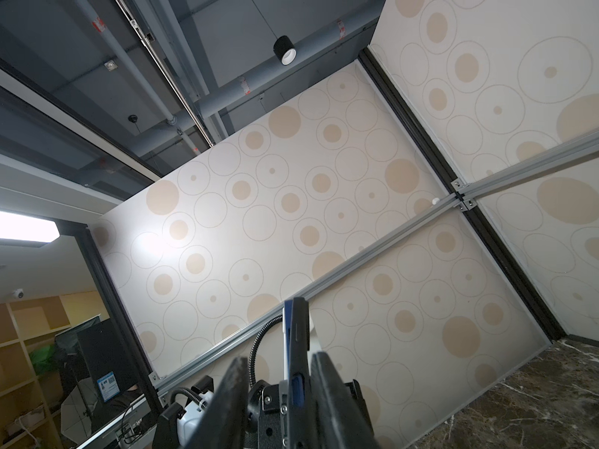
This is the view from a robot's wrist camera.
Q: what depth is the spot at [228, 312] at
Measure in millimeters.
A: ~721 millimeters
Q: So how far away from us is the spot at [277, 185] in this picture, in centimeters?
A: ~78.2 centimeters
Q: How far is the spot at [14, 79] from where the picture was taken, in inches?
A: ~46.5 inches
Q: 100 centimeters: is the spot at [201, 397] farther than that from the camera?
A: nope
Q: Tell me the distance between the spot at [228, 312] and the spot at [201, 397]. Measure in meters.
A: ~0.322 meters
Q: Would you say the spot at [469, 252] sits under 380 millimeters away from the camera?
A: nope
